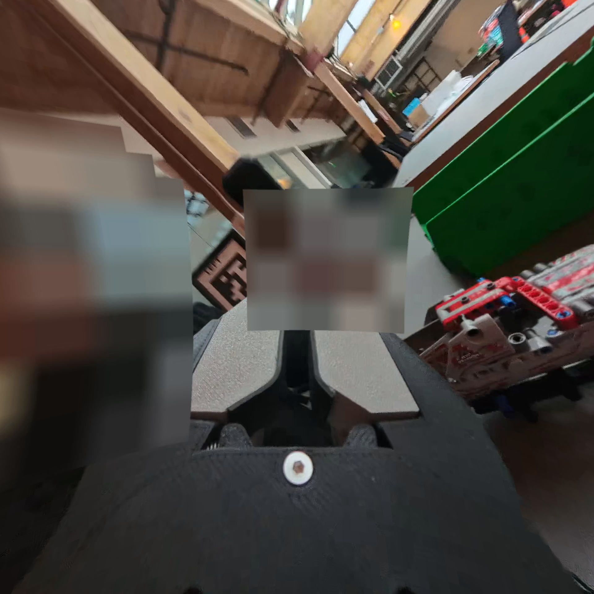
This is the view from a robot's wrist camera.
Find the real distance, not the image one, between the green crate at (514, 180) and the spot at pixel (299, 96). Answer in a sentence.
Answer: The direct distance between the green crate at (514, 180) and the spot at pixel (299, 96) works out to 5789mm.
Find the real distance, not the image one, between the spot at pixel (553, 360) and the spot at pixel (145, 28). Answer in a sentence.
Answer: The direct distance between the spot at pixel (553, 360) and the spot at pixel (145, 28) works out to 3893mm.
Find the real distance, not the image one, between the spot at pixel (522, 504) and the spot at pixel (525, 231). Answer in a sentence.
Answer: The direct distance between the spot at pixel (522, 504) and the spot at pixel (525, 231) works out to 270mm.
